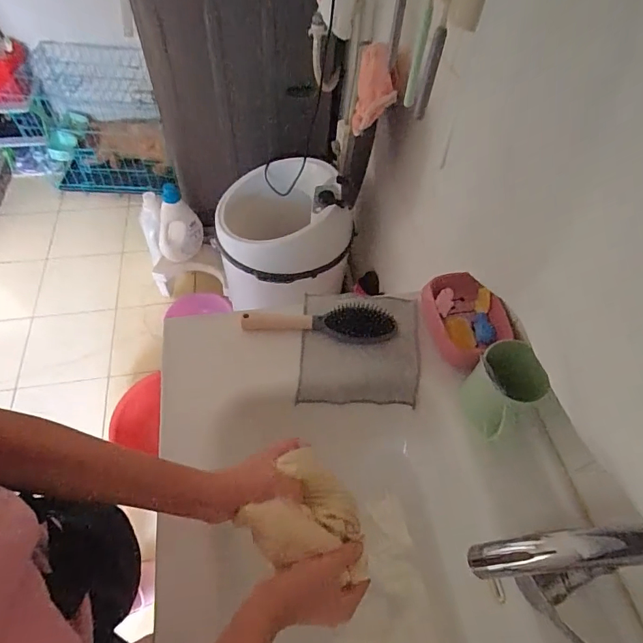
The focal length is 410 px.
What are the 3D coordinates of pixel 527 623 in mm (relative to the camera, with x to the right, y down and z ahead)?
(240, 353, 483)

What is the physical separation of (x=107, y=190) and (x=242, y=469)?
6.145 feet

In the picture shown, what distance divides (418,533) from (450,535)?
1.69 inches

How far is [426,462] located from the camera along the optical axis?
59.9 cm

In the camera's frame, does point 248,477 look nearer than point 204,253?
Yes

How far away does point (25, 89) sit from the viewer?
163.0 centimetres

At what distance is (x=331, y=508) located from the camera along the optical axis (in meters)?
0.432

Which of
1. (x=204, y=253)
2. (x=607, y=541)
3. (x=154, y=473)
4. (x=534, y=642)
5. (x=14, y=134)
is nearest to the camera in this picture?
(x=607, y=541)

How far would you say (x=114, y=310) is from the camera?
1.589 metres

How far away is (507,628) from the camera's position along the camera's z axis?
48.6cm

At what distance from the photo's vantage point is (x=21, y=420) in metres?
0.368

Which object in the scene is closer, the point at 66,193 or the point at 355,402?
the point at 355,402

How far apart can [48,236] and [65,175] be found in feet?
1.098

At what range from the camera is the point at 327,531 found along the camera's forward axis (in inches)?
16.16

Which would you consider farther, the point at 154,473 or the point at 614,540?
the point at 154,473

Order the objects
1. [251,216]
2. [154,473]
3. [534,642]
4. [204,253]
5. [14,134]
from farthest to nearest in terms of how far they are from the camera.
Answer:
[14,134]
[204,253]
[251,216]
[534,642]
[154,473]

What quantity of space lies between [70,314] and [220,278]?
57.3cm

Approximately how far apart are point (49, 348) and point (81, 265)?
1.466 ft

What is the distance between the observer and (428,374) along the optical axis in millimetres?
613

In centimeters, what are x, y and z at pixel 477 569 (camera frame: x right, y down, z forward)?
(11.6, 18.5, 30.9)

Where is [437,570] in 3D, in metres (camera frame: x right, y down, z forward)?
(0.151, 0.325, 0.540)

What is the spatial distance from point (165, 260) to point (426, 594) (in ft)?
4.491

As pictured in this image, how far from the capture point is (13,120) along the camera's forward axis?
65.94 inches
